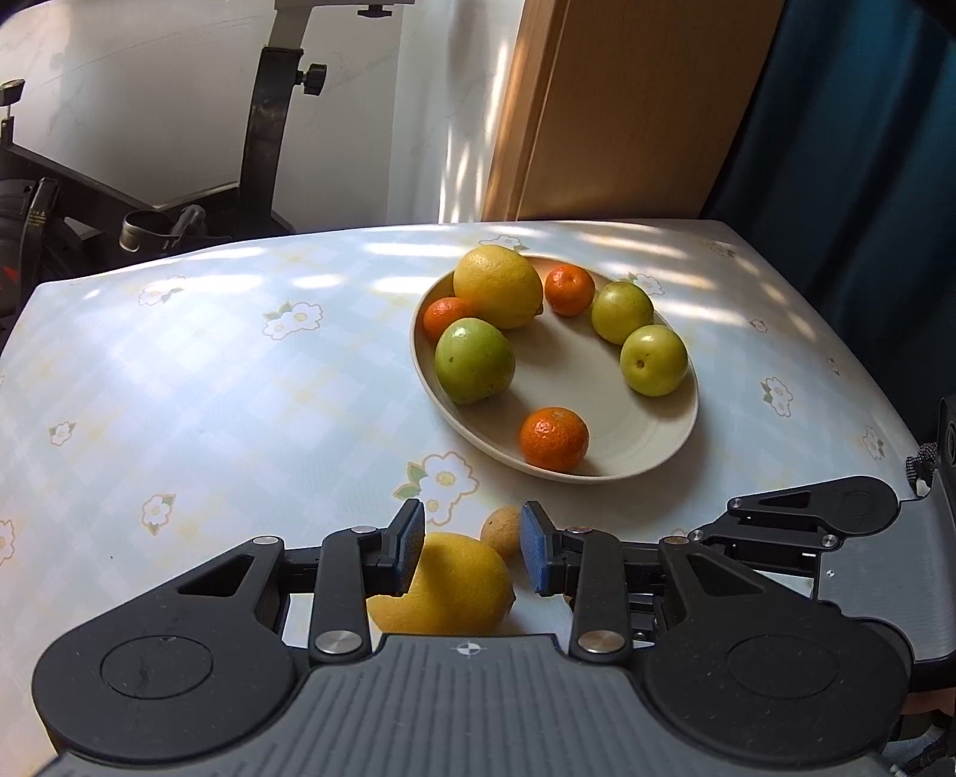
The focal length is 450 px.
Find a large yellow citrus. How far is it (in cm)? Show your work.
Pixel: (496, 279)
Edges: (466, 254), (533, 317)
Span in pixels = √((533 - 466)² + (317 - 254)²) = 92 px
Real span ≈ 6.1 cm
Depth = focal length × real span / span in pixels = 450 × 6.1 / 92 = 29.8 cm
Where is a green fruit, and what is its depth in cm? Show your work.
Pixel: (472, 354)
Edges: (459, 320), (486, 397)
Span in pixels = √((486 - 459)² + (397 - 320)²) = 82 px
Real span ≈ 4.6 cm
Depth = focal length × real span / span in pixels = 450 × 4.6 / 82 = 25.2 cm
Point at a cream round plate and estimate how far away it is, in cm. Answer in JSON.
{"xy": [566, 365], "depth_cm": 30.4}
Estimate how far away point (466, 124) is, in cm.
52.2
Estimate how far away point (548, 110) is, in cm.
36.7
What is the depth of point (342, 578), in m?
0.081
